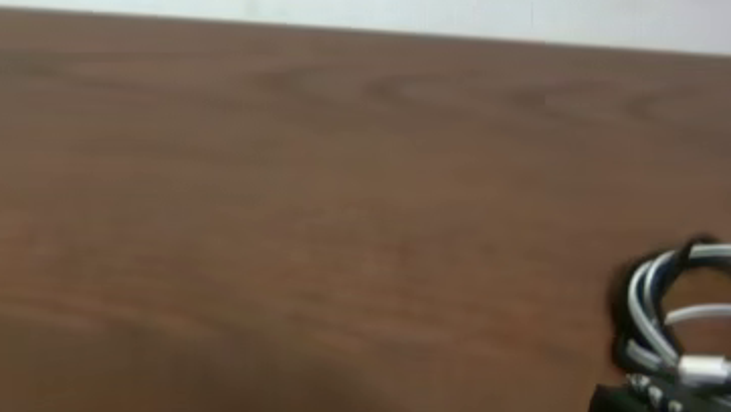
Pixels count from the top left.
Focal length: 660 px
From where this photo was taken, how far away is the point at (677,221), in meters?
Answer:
0.444 m
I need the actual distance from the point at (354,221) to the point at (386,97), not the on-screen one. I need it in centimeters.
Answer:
14.7 cm
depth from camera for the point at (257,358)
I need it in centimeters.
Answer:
32.2 cm
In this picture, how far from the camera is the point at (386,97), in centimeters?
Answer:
51.7 cm
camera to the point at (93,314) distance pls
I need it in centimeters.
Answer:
32.8 cm
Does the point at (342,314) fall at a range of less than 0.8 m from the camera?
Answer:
yep
